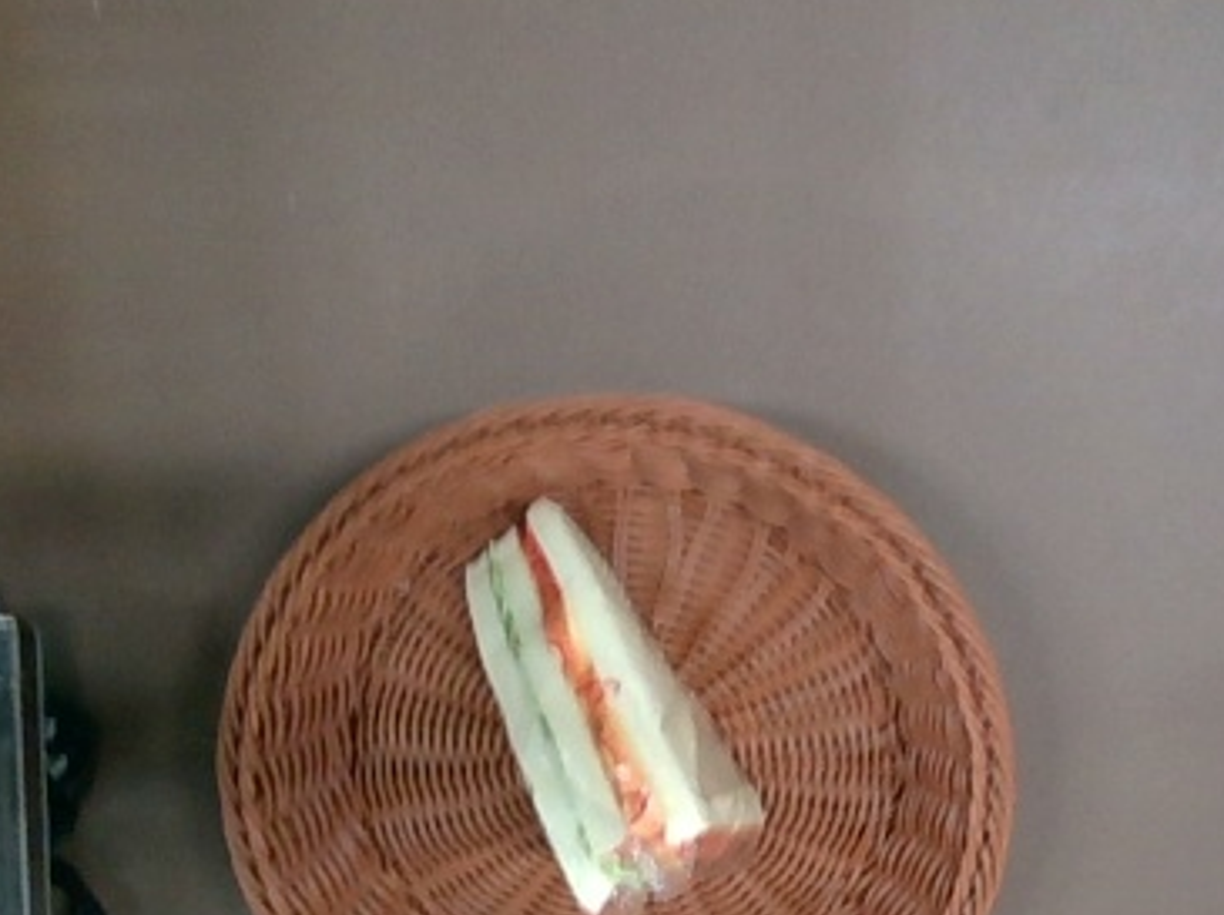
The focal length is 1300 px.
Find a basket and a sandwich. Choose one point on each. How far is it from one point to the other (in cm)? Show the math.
Basket: at (846, 906), depth ≈ 53.5 cm
Sandwich: at (601, 722), depth ≈ 42.7 cm
Difference in the image plane ≈ 12.3 cm
Depth difference = 53.5 - 42.7 = 10.8 cm
Straight-line distance = √(difference in the image plane² + depth difference²) = √(12.3² + 10.8²) = 16.4 cm
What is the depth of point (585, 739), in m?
0.423
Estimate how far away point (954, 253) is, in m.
0.492
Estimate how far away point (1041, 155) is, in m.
0.485
